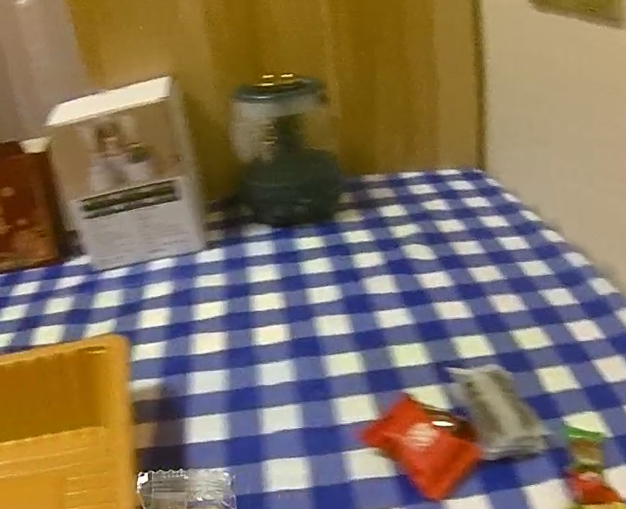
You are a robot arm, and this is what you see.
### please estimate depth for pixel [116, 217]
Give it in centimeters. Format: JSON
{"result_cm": 65.5}

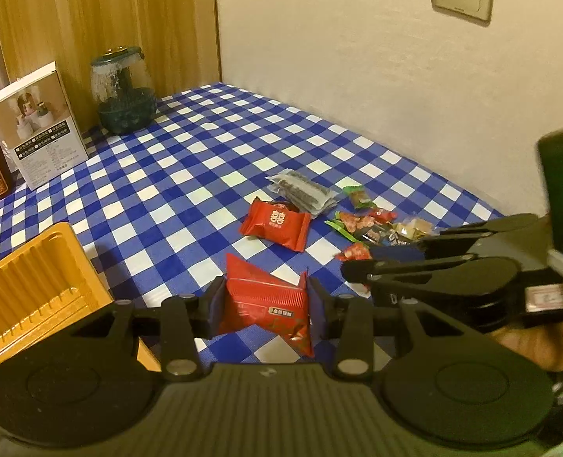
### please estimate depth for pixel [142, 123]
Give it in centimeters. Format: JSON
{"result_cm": 50.1}

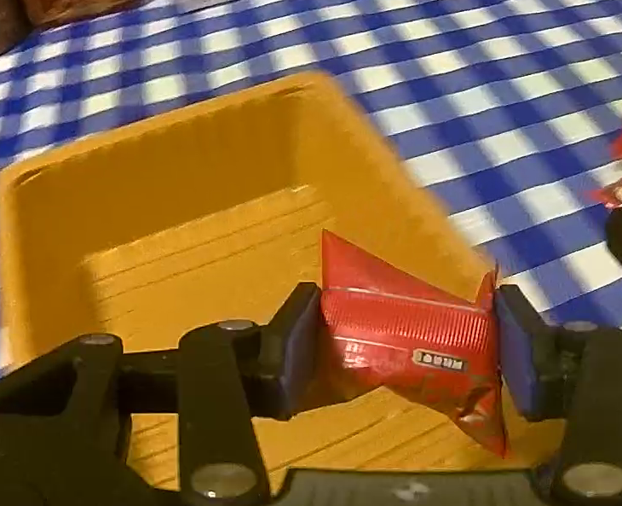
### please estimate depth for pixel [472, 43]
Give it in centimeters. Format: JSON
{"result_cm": 48.8}

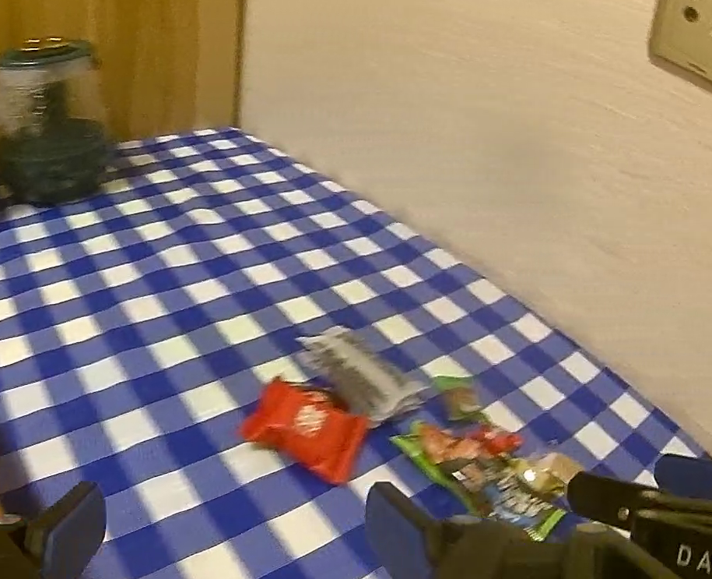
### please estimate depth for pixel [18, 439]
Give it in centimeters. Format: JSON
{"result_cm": 30.2}

